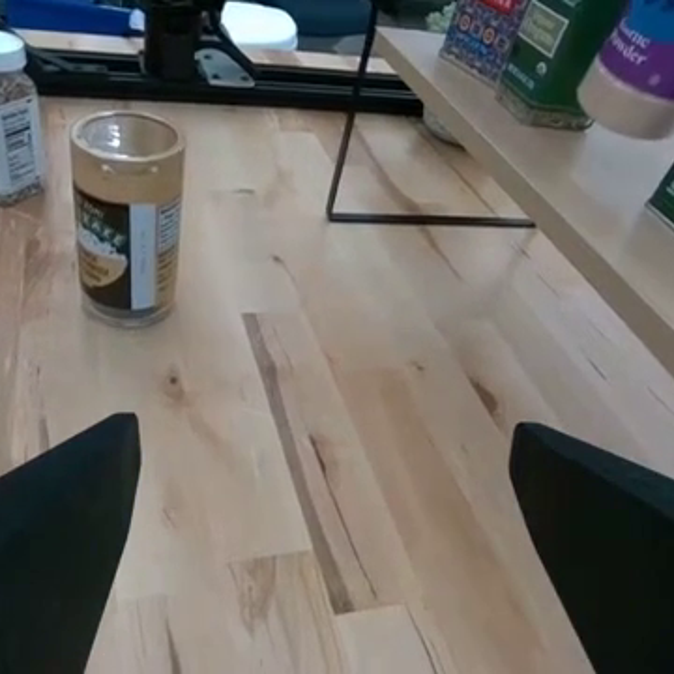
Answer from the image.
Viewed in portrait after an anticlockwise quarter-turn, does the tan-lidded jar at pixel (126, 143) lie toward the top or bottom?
bottom
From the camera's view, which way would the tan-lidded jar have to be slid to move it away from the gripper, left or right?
left
